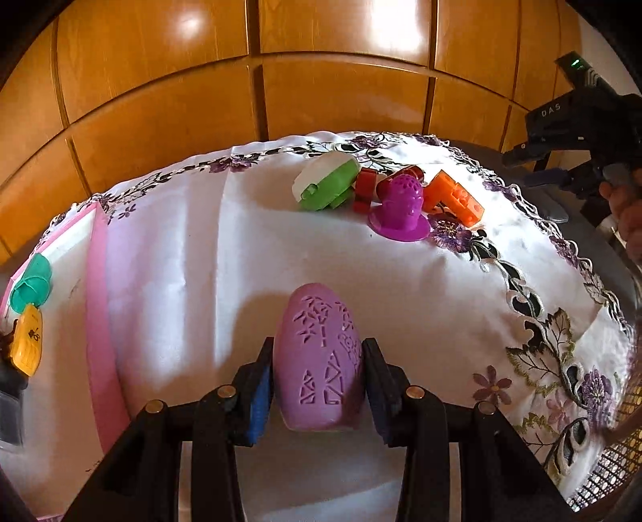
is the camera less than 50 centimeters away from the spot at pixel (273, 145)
yes
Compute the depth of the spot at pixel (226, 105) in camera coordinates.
33.0 centimeters
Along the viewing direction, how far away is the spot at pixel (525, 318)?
13.0 centimeters
